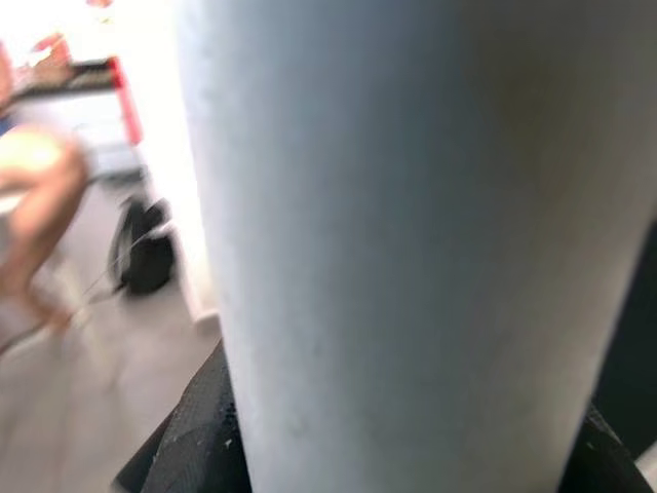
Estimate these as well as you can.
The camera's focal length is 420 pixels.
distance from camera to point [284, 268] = 5 cm
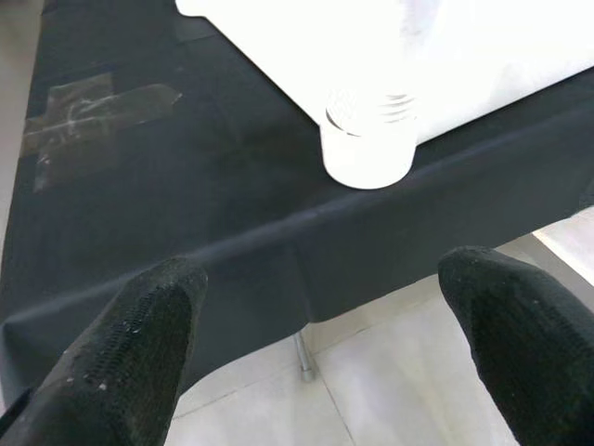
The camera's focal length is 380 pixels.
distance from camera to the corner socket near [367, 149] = 23 cm
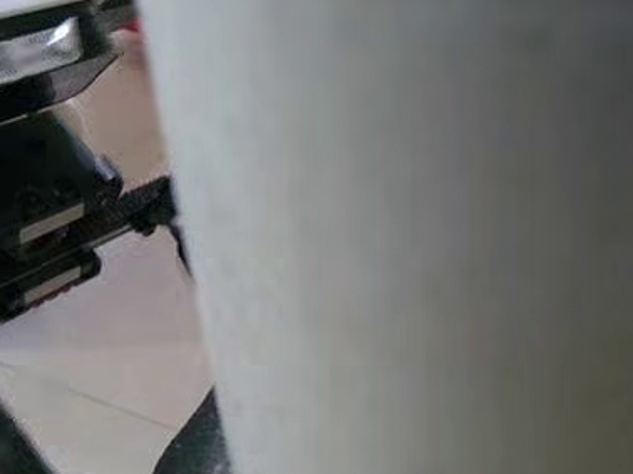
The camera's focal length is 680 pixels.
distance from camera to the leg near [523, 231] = 5 cm
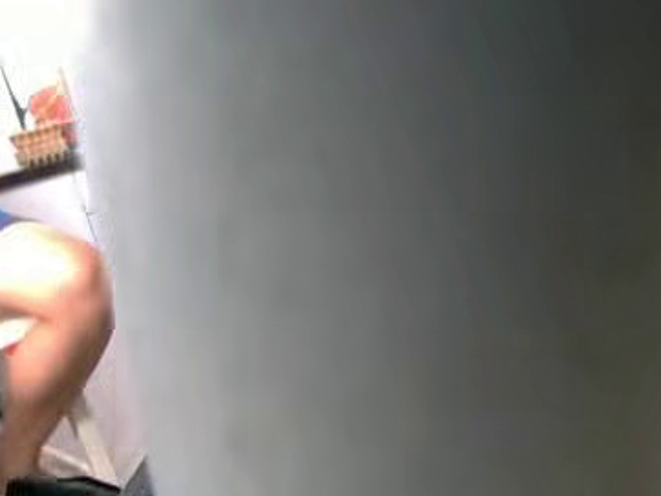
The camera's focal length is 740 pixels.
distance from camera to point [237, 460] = 6 cm
